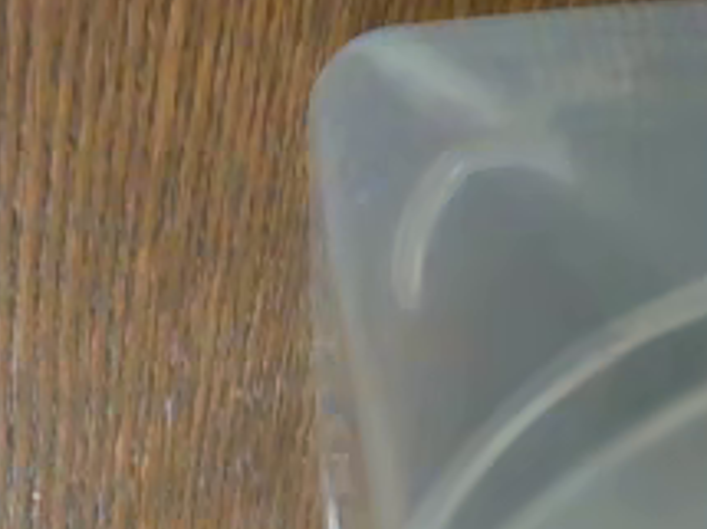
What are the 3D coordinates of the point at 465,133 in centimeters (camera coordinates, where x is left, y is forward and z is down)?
(-1.4, 13.4, -1.6)

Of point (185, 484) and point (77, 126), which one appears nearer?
point (77, 126)

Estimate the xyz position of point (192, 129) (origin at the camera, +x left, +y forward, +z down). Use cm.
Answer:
(1.8, 12.4, -1.5)

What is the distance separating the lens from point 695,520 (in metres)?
0.167

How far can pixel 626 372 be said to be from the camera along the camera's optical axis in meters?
0.153

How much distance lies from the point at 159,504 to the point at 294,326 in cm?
3.1

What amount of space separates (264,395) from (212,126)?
0.119ft

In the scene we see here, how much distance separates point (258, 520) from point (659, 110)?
0.250 ft

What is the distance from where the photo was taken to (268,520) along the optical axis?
14.7 centimetres

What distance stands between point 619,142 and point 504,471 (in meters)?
0.054

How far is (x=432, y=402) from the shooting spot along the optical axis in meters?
0.154

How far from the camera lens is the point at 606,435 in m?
0.158

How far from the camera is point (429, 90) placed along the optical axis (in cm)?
12.9

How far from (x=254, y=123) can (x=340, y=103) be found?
0.034ft

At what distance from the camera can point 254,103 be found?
0.124 metres

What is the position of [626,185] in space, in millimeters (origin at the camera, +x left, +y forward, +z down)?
(-35, 138, -10)

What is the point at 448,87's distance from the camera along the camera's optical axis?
0.425ft

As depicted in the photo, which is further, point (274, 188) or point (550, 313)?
point (550, 313)

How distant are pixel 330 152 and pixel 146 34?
0.025m

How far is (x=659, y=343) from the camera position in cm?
15.0
